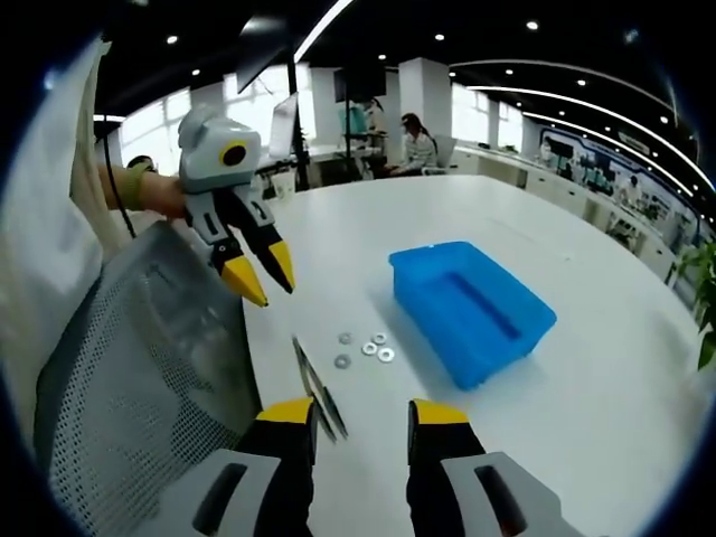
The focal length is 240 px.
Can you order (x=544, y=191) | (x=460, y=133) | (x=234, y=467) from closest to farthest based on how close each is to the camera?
(x=234, y=467), (x=544, y=191), (x=460, y=133)

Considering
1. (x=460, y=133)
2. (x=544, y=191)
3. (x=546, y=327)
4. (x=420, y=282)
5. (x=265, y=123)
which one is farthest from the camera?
(x=460, y=133)

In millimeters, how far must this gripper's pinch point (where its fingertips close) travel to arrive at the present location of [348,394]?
74

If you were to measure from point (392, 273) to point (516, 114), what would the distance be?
7.617 metres

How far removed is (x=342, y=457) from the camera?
0.145 m

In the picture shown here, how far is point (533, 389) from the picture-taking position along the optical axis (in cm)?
17.1

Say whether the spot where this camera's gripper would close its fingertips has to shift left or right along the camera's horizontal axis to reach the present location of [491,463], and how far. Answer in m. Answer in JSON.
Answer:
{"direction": "right", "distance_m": 0.036}

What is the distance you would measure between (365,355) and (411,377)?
0.050m

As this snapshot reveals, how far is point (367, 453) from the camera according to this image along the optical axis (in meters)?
0.147

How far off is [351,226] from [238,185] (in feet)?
0.929

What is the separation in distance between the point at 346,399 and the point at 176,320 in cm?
18.7

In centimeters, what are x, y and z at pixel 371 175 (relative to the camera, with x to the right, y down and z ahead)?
(11.8, -123.2, 242.7)

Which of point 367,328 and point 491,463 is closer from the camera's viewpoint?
point 491,463

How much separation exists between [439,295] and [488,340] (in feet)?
0.285

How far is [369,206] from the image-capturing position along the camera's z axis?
1.856 feet

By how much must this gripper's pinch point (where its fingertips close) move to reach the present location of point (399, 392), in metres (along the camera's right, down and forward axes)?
(0.030, 0.032, 0.065)

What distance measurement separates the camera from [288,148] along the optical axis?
2.240 feet

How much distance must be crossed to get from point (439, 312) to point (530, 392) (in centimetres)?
13.1

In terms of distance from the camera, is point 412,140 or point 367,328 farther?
point 412,140

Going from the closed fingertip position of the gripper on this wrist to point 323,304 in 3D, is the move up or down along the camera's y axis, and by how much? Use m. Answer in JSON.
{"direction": "up", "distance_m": 0.038}

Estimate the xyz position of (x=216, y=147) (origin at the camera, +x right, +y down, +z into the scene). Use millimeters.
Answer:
(-125, -120, 149)

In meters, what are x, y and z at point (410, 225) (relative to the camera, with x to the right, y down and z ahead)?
(0.101, -0.124, 0.470)

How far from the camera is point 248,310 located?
277mm

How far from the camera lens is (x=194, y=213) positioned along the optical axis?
16.4 centimetres

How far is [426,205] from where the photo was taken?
57.6 cm

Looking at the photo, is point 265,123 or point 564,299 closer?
point 564,299

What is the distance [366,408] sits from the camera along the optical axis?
0.179 meters
